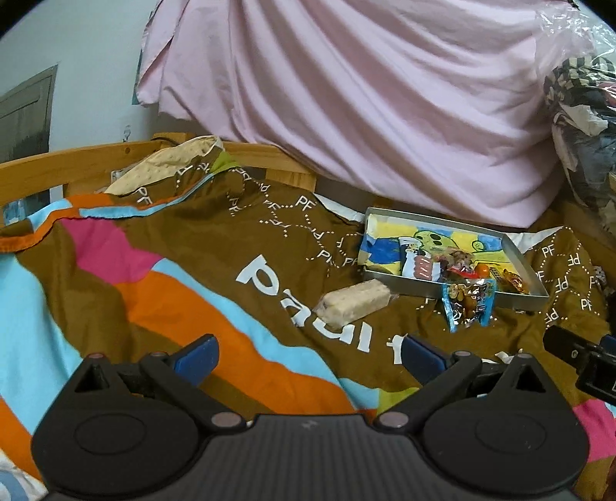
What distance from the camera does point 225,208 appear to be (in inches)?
17.85

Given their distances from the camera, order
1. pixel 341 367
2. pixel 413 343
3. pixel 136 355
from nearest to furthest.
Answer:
pixel 413 343 → pixel 136 355 → pixel 341 367

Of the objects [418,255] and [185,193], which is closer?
[185,193]

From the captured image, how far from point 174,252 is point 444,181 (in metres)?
0.562

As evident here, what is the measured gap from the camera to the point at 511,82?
1.646ft

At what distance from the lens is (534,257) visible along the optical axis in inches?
19.23

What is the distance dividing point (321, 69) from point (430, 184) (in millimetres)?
347

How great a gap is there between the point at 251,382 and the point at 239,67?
26.75 inches

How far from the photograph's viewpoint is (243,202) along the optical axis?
1.647 ft

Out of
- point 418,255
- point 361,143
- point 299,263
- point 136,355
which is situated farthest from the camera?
point 361,143

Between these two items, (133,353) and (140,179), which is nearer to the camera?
(133,353)

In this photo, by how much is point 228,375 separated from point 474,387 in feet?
0.546

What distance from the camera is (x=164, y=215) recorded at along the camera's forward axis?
32.4 cm

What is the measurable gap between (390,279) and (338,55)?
519 mm

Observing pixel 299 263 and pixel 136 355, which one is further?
pixel 299 263

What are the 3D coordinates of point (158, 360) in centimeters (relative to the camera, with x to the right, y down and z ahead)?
(-5.3, 3.3, 8.7)

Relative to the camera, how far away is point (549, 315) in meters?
0.386

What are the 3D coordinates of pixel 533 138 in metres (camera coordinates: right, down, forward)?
(0.608, -0.350, 0.540)

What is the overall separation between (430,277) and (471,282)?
70 millimetres

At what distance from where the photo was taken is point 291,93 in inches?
21.62

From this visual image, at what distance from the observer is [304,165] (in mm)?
617

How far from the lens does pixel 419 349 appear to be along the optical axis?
11.6 centimetres

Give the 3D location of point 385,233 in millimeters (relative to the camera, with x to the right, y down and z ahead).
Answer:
(157, -71, 585)
